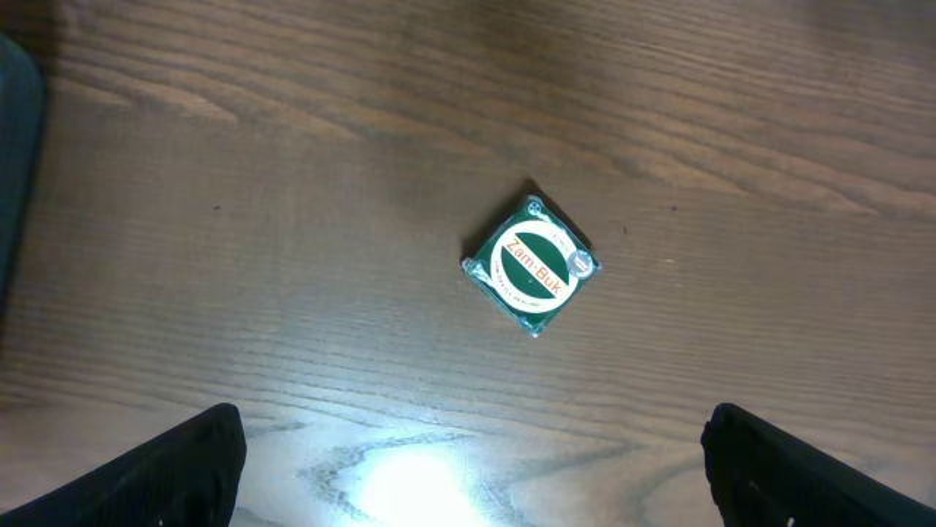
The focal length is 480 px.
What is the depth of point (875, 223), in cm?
34.6
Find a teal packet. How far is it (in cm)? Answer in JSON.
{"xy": [534, 264], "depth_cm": 29.0}
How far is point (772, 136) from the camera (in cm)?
33.6
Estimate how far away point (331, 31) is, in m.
0.298
